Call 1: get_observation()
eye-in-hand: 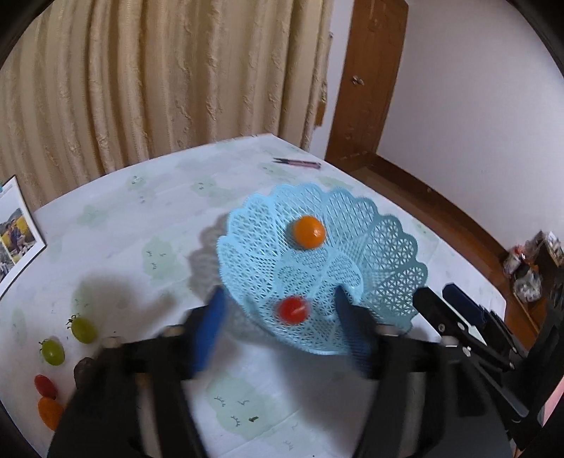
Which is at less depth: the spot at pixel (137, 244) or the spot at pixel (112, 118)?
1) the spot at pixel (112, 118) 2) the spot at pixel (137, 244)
2

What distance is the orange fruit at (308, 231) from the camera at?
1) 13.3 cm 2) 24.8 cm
2

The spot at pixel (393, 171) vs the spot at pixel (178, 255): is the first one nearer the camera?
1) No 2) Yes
1

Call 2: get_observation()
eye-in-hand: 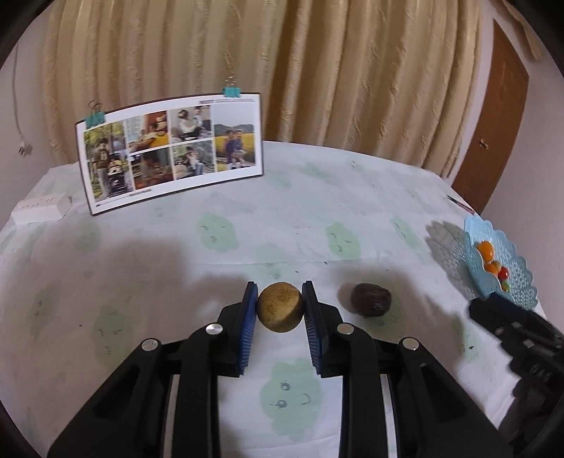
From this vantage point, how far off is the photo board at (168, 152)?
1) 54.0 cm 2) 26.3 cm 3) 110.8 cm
2

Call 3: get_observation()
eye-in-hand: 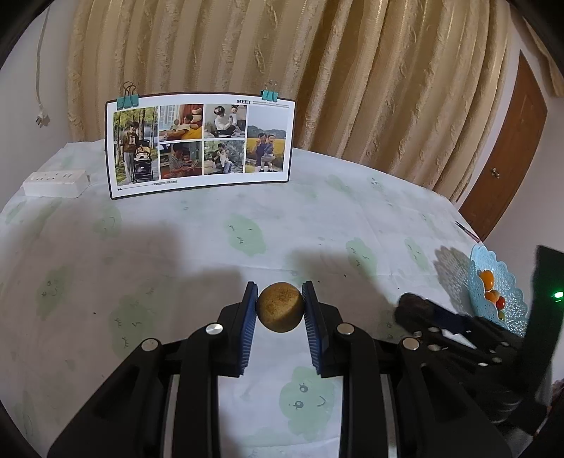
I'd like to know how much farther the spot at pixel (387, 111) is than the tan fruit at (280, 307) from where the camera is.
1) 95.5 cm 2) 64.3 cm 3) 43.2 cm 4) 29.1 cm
2

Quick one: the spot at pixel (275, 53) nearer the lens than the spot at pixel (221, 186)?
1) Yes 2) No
2

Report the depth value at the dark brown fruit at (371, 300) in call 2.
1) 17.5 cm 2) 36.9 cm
1

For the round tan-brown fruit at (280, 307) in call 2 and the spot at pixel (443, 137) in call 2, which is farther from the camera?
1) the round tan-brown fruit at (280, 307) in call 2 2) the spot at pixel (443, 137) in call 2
2

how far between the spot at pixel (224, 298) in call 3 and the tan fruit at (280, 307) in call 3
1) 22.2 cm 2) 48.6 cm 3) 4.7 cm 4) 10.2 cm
4

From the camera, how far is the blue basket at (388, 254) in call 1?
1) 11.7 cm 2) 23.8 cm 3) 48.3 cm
2

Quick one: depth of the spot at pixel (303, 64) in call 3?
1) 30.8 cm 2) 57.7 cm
2

